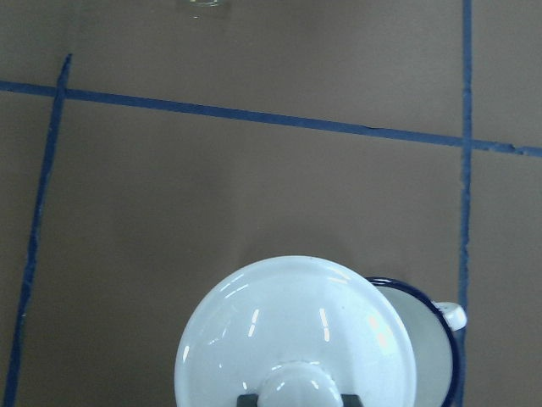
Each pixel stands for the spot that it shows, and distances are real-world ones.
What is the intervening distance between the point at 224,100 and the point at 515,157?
296 mm

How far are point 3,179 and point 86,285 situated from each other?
128 millimetres

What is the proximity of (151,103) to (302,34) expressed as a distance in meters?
0.17

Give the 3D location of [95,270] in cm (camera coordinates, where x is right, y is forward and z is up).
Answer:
(-16.1, 36.0, -5.9)

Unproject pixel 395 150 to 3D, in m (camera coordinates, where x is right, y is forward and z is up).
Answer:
(0.123, 0.388, 0.054)

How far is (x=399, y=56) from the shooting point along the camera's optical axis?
0.40 metres

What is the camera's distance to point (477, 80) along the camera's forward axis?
40.1 centimetres

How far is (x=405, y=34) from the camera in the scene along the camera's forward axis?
40.5 cm

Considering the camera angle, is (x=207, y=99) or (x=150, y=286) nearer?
(x=150, y=286)

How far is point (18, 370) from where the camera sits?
34.5 cm

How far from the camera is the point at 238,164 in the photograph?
378 mm

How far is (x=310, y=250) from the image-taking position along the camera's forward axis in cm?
37.2

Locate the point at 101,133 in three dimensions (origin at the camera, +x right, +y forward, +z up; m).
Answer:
(-0.162, 0.376, 0.069)

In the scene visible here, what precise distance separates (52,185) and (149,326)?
161 mm

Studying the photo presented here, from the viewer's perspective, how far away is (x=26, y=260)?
35.9 cm

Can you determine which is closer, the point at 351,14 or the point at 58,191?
the point at 58,191

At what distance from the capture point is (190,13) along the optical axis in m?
0.40

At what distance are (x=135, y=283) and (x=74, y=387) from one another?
0.340 feet

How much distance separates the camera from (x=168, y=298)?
360mm

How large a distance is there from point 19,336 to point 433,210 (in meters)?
0.40
